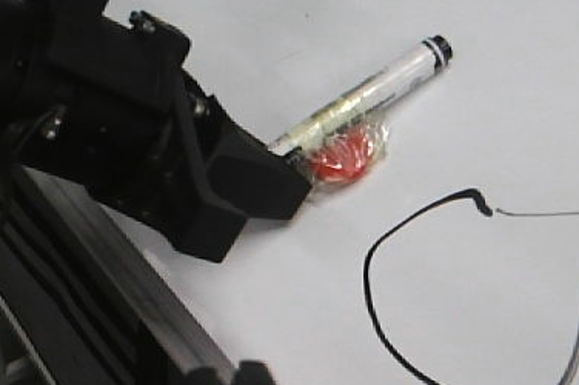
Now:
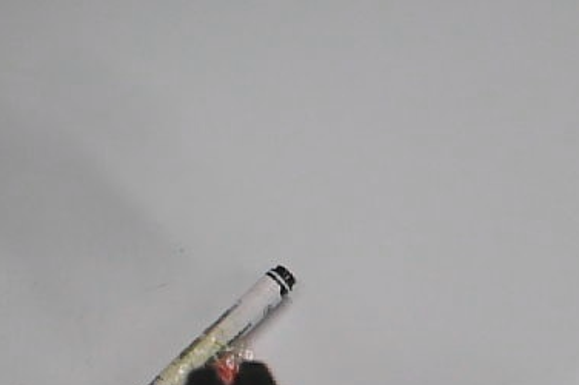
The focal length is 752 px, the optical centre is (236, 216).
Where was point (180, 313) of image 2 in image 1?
[312, 84]
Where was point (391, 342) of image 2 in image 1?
[558, 89]
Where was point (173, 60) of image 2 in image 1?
out of view
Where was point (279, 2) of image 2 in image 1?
out of view
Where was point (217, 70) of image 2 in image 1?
out of view
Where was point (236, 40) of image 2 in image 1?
out of view
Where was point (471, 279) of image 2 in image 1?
out of view
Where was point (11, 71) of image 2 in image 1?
out of view
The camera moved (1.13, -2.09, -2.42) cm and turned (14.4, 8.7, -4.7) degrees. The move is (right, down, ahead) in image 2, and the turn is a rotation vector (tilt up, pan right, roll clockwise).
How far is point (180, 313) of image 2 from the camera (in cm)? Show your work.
Match in image 1: (312, 84)
Lens distortion: small
Corrected for the turn = (312, 84) rotated by (-14.4, -8.7, 4.7) degrees = (199, 277)
Parallax in y = 277 − 313 = -36 px
Pixels from centre = 277 − 216 = 61 px
Depth = (focal length × move down − pixels from centre × move ahead) / parallax = (752 × (-2.09) − 61 × (-2.42)) / (-36) = (-1571.68 − (-147.62)) / (-36) = -1424.06 / (-36) = 39.6 cm
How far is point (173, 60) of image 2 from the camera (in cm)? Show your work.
Match in image 1: out of view, so can't triangulate
Depth by eye ≈ 51.5 cm
